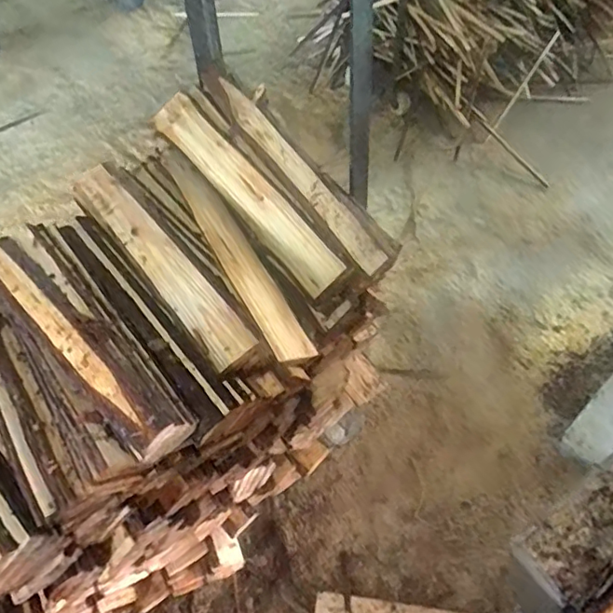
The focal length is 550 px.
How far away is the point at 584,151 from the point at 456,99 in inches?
21.67

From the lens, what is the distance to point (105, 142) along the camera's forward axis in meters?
2.338

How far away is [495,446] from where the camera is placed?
148.7cm

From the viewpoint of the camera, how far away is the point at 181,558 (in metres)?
1.068

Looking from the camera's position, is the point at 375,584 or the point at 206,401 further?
the point at 375,584

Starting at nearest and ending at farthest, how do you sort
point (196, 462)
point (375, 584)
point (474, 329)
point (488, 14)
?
point (196, 462)
point (375, 584)
point (474, 329)
point (488, 14)

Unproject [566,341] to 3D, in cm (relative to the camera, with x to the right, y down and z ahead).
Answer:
(78.1, 10.5, 166.3)

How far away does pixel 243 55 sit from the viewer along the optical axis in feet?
8.688

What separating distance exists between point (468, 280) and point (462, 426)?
539 mm

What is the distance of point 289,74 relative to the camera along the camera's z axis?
2.711 meters

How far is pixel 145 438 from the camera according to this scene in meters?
0.684

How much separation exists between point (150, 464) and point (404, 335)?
1.139 meters

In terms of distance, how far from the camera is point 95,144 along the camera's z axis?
7.725 ft

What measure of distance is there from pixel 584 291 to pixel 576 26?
3.926ft

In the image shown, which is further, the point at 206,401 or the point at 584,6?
the point at 584,6

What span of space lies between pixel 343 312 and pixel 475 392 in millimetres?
865

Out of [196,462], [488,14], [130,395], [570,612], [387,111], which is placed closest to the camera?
[570,612]

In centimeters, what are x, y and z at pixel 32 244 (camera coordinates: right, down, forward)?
(-44.9, -10.1, 90.7)

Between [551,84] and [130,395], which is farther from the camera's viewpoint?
[551,84]

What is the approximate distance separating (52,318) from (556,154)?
1991mm

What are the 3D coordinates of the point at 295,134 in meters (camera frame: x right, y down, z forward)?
(-0.044, -0.698, 2.253)

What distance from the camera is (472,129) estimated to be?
218.5 cm

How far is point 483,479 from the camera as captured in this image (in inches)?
56.34
